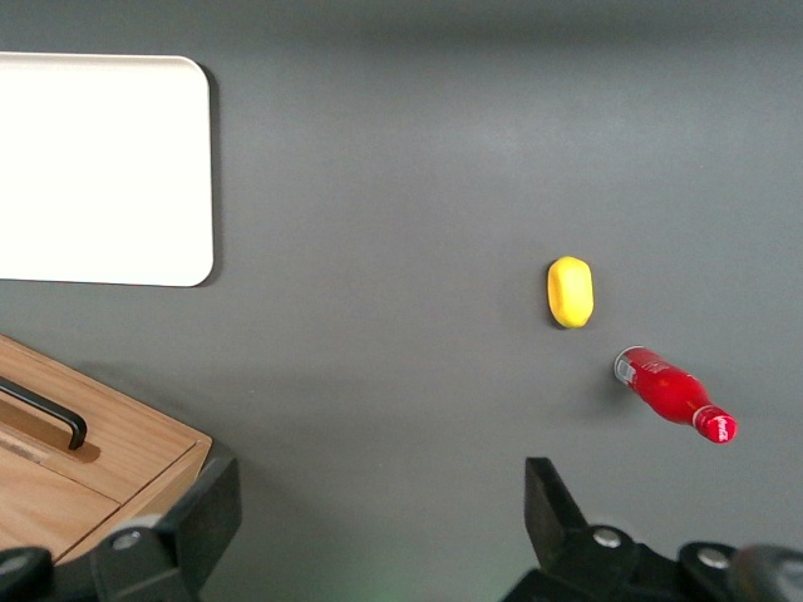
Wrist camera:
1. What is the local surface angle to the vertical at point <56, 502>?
12 deg
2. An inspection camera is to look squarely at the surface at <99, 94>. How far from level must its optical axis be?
88 deg
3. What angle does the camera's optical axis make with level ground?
81 deg
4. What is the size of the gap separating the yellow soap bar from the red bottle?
7.0 cm
